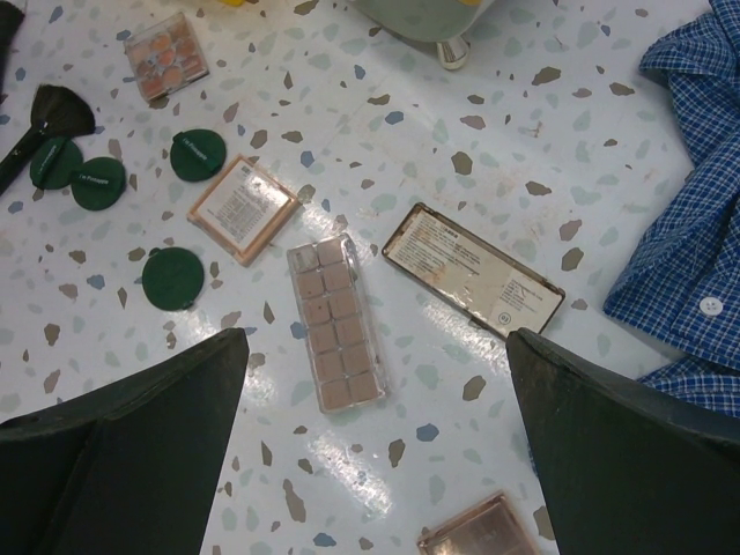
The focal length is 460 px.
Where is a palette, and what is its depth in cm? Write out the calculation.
Pixel: (325, 268)
Edge pixels: (317, 243), (355, 405)
Size in the image = sqrt((355 - 317)^2 + (405 - 243)^2) = 166 px
Physical size ≈ 12.6 cm
Distance = focal length * physical size / size in the image = 460 * 12.6 / 166 = 34.9 cm
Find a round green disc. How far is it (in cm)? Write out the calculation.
Pixel: (174, 276)
Edge pixels: (173, 248), (173, 310)
Size in the image = 310 - 248 = 62 px
Physical size ≈ 5.3 cm
Distance = focal length * physical size / size in the image = 460 * 5.3 / 62 = 39.3 cm
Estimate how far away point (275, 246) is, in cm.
37.2
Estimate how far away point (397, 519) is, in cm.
31.4
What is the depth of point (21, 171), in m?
0.43
